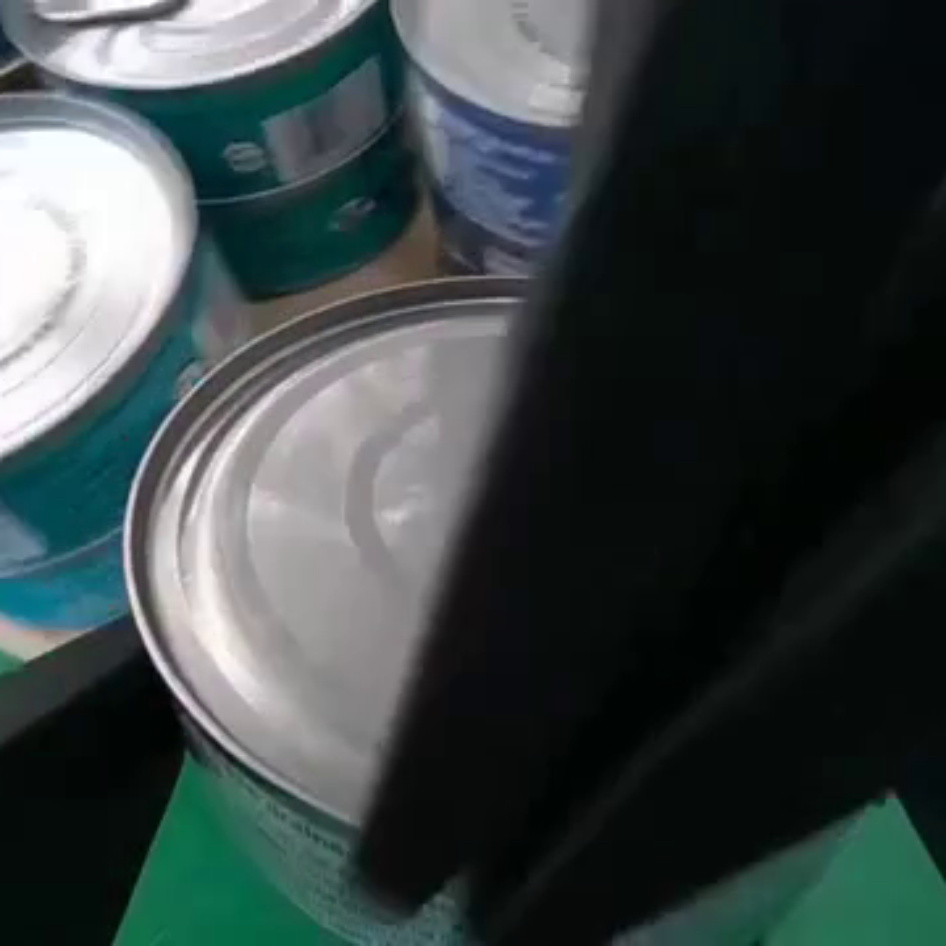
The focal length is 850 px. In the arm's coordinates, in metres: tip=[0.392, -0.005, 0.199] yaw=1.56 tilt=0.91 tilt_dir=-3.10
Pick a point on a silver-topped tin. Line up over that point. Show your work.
Silver-topped tin: at (327, 566)
Going straight down, the gripper lands at: (530, 630)
Error right in the image ≈ -0.021 m
Error up in the image ≈ -0.003 m
Image right, in the arm's axes = (cos(yaw), sin(yaw)) = (cos(1.56), sin(1.56)) = (0.011, 1.000)
Image up, in the arm's axes = (-sin(yaw), cos(yaw)) = (-1.000, 0.011)
Move = error right * image right + error up * image up = -0.021 * (0.011, 1.000) + (-0.003) * (-1.000, 0.011) = (0.003, -0.021) m
New position = tip + move = (0.392, -0.005) + (0.003, -0.021) = (0.395, -0.026) m
Distance to move = sqrt(0.003^2 + (-0.021)^2) = 0.021 m
Already lined up (within 0.02 m)? 0.021 >= 0.02, so no
